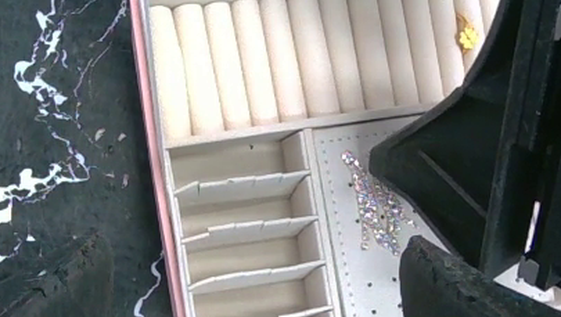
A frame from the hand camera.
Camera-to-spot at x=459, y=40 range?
The camera is 29.3 cm from the spot at x=459, y=40.
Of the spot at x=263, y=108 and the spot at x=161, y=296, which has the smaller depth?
The nearer one is the spot at x=263, y=108.
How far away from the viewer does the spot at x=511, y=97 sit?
It's roughly 16.7 cm from the lens.
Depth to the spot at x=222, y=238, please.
Depth: 25.7 cm.
